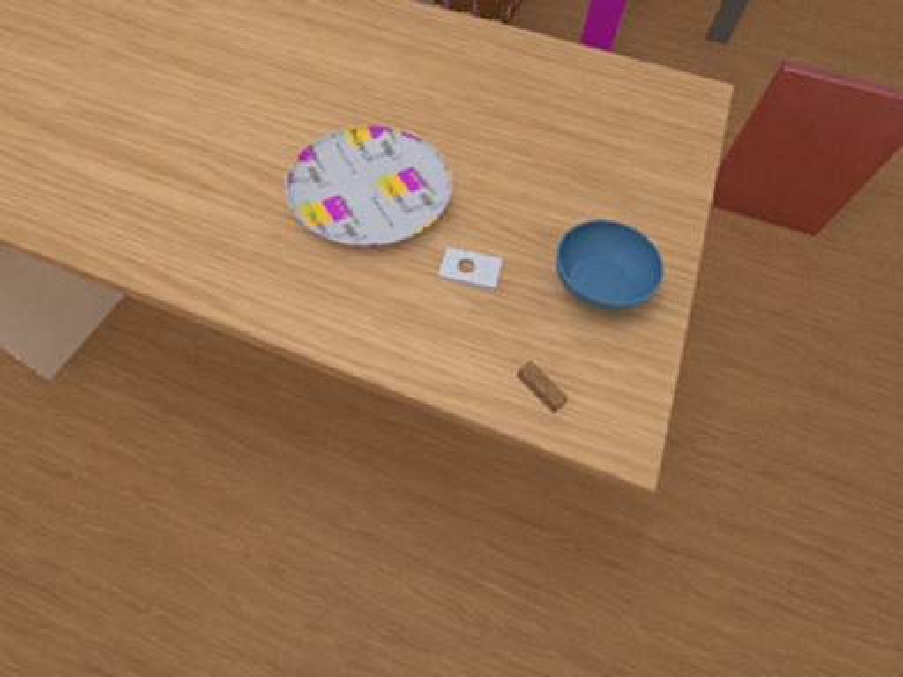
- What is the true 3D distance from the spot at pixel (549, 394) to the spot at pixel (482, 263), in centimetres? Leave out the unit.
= 20.9
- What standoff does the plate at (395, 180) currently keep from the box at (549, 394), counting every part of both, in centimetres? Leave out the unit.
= 24.1
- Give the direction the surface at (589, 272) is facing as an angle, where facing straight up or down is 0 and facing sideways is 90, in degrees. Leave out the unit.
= 0
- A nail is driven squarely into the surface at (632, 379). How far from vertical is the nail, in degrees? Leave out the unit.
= 0
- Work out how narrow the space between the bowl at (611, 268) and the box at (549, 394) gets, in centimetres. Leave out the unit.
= 10.5
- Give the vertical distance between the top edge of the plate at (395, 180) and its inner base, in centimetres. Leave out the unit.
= 1.9
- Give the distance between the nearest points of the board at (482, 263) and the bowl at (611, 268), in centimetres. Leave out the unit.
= 7.3
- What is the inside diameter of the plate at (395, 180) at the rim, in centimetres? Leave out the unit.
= 23.7
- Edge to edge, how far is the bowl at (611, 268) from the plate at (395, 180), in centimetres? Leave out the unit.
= 17.2
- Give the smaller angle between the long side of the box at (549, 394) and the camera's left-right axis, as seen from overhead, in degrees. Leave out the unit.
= 49
